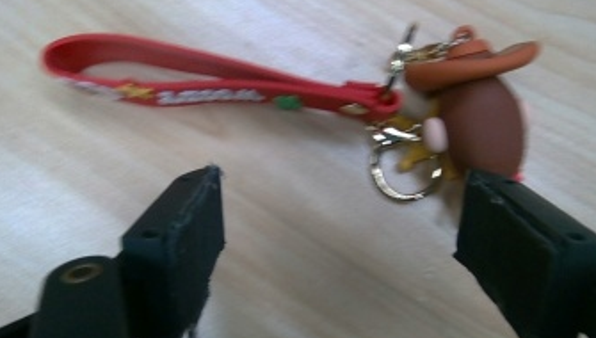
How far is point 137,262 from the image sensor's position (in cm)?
6.6

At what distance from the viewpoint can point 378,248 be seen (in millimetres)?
130

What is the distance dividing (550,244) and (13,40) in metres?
0.168

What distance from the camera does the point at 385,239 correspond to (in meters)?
0.131

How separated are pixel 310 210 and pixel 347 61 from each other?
0.184ft

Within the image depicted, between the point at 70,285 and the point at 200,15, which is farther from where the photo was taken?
the point at 200,15

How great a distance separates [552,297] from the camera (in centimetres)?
6.5

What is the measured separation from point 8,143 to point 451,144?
0.144 metres

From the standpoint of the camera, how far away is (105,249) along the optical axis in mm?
125

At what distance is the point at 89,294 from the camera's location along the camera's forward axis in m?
0.059

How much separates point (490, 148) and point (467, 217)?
3.6 centimetres

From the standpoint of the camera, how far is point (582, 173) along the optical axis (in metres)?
0.139

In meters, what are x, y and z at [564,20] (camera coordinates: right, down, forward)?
(0.105, -0.058, 0.149)

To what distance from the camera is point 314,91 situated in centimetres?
11.7

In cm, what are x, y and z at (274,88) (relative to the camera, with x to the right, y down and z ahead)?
(-0.7, -2.4, 11.7)

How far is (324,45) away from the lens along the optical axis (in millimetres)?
142

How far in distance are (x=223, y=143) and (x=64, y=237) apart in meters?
0.059

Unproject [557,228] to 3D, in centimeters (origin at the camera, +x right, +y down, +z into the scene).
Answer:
(4.6, 1.1, 6.6)

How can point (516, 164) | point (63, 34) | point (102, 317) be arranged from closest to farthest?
point (102, 317)
point (516, 164)
point (63, 34)

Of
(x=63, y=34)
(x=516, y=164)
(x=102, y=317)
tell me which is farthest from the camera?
(x=63, y=34)

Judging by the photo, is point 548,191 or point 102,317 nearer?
point 102,317

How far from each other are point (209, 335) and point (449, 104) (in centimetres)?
10.5

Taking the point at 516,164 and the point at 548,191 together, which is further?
the point at 548,191
